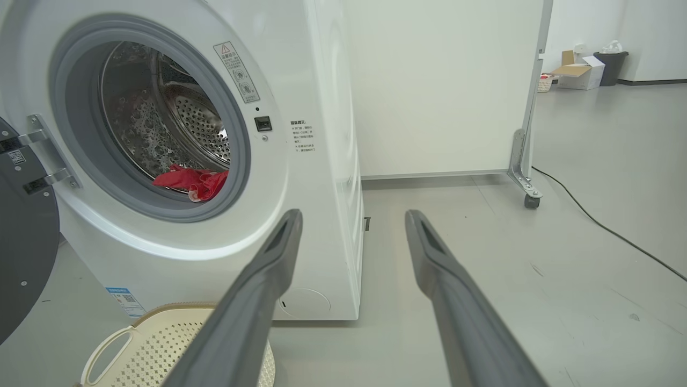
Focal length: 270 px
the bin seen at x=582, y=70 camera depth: 86.7 in
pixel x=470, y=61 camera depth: 32.0 in
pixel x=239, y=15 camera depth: 11.8 in
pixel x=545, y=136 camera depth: 57.9 in
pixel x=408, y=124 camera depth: 37.2 in
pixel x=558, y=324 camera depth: 21.9 in
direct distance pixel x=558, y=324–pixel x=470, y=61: 30.0 in
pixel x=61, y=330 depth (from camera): 26.5 in
